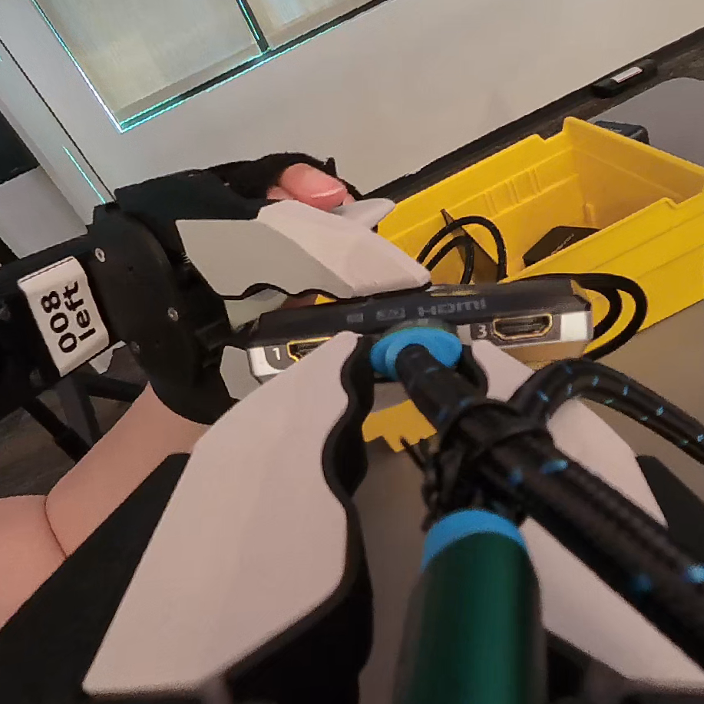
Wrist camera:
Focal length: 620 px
The picture puts the spot at pixel column 672, row 46 at a depth of 2.94 m.
As far as I can tell, the spot at pixel column 666, row 185 is 0.44 m from the camera.
In this photo, of the spot at pixel column 522, row 441 and the spot at pixel column 195, row 363, the more distant one is the spot at pixel column 195, row 363.
Along the camera's viewing axis, the spot at pixel column 44, row 439 is 2.53 m out.
The z-distance from the camera to the spot at pixel column 119, row 94 is 2.78 m.
The camera sees the spot at pixel column 451, row 157 at a depth of 3.03 m.
